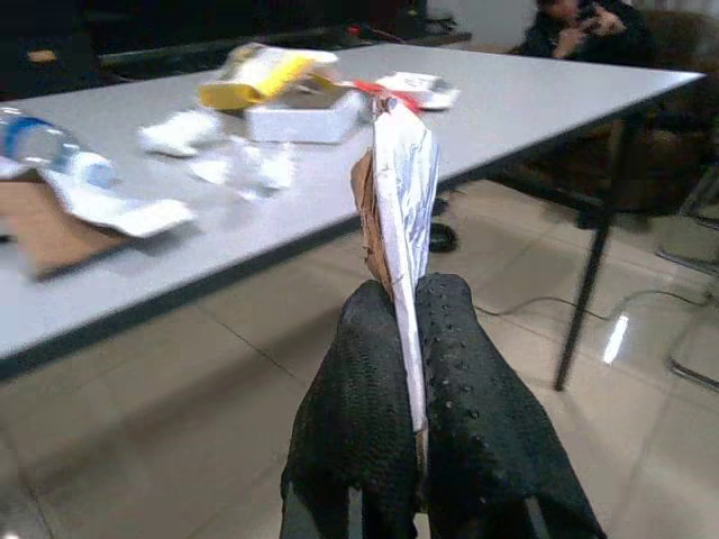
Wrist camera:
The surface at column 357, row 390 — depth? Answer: 6.1 cm
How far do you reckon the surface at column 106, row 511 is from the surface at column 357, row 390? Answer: 105.7 cm
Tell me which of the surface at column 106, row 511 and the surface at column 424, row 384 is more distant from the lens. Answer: the surface at column 106, row 511
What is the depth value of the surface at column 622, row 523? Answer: 82.9 cm
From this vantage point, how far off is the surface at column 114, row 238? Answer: 31.8 cm
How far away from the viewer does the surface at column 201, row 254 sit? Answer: 31.5 cm
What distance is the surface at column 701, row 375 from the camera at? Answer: 108.1 cm
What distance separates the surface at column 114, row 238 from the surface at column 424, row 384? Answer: 31.4 cm
